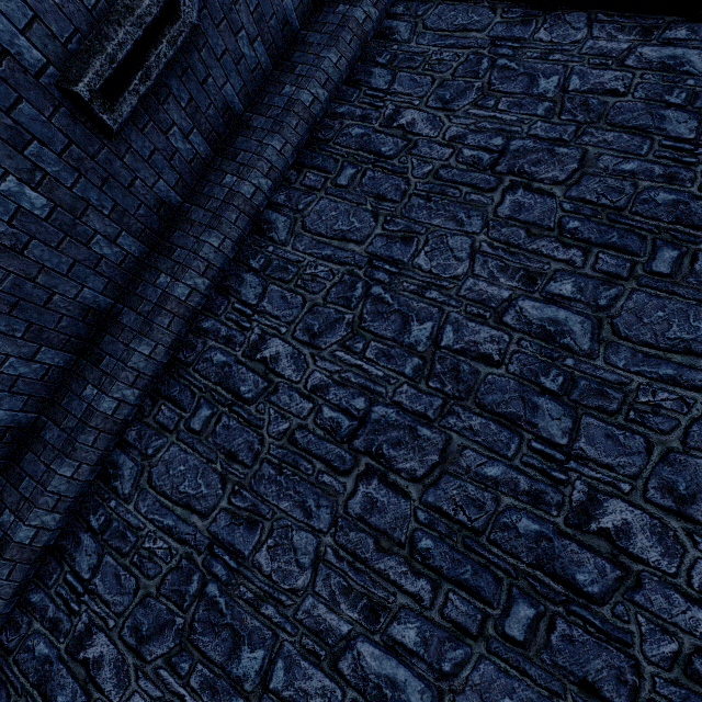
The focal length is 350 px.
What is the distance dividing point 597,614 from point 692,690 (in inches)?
26.4

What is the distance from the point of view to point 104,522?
382cm

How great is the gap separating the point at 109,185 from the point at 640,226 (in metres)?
5.40

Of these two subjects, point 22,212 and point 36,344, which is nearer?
point 22,212

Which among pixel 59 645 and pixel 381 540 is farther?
pixel 59 645

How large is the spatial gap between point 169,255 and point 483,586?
4.74 metres

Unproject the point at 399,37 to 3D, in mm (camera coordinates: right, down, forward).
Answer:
(688, -4416, 4949)

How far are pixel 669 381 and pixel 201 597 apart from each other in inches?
186

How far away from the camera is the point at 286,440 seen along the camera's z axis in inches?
143

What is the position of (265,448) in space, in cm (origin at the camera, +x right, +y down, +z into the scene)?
(-89, 101, 366)

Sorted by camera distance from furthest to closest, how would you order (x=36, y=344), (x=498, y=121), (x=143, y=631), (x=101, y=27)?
(x=498, y=121) > (x=36, y=344) > (x=143, y=631) > (x=101, y=27)

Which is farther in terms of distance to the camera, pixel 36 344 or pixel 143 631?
pixel 36 344

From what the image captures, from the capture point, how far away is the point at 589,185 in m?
3.71

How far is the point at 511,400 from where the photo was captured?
3279 mm

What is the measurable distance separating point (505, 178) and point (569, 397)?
251cm

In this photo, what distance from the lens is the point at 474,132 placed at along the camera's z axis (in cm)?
422

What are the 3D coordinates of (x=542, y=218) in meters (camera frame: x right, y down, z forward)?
(2.03, -1.40, 3.72)

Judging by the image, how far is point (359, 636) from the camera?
9.87 feet

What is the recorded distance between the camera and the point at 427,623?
293 cm

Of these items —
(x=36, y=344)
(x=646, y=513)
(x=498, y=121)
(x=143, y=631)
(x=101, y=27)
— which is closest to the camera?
(x=646, y=513)

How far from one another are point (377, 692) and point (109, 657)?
2.63 meters

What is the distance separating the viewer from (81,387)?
13.1 feet

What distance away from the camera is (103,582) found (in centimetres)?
363
